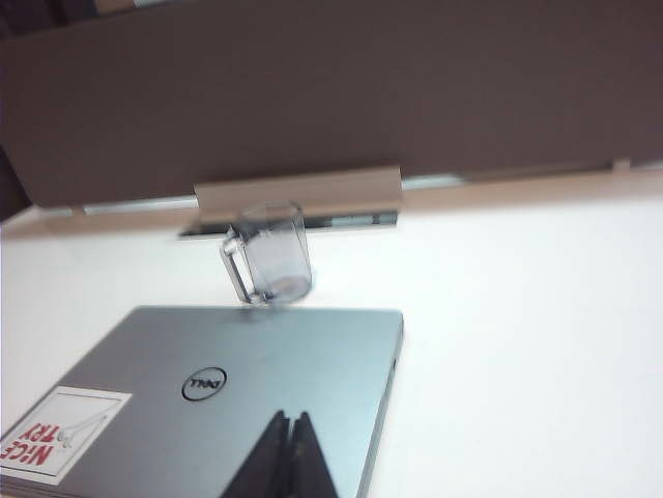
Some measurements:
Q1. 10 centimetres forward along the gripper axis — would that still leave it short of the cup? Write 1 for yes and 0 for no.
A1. 1

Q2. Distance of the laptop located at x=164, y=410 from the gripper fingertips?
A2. 35.1 centimetres.

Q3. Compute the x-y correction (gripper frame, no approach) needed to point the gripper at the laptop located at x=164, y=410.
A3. Shift 14.3 centimetres left and 24.6 centimetres down.

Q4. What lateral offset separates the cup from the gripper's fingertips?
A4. Should be 7.3 centimetres left.

